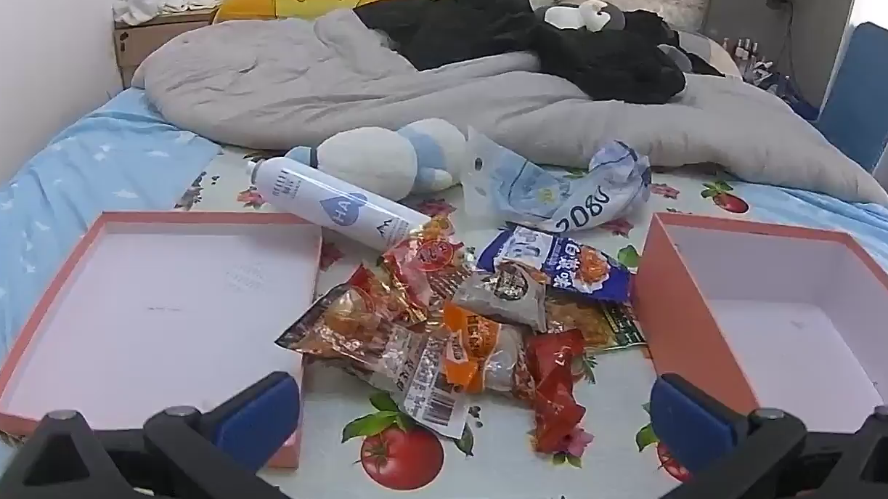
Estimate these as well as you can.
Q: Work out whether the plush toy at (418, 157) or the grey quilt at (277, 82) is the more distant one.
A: the grey quilt
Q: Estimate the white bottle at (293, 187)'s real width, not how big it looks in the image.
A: 2.2 inches
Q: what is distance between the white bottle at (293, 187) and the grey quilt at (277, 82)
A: 20.6 inches
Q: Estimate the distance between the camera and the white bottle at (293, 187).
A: 23.3 inches
